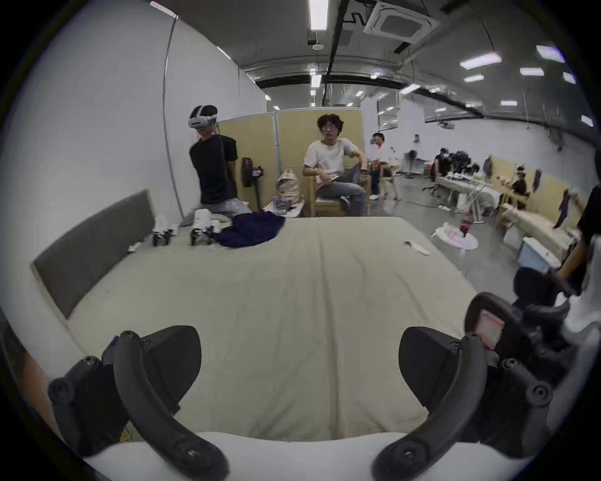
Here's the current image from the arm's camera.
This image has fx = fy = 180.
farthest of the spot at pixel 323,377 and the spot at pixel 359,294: The spot at pixel 359,294
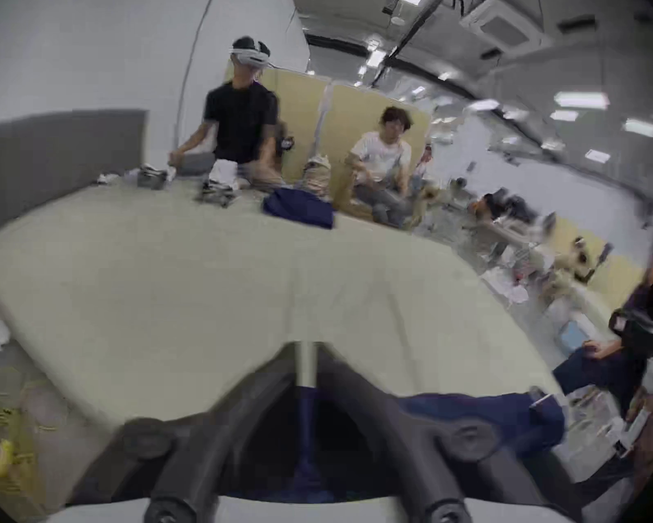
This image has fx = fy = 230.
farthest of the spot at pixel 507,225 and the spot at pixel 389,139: The spot at pixel 507,225
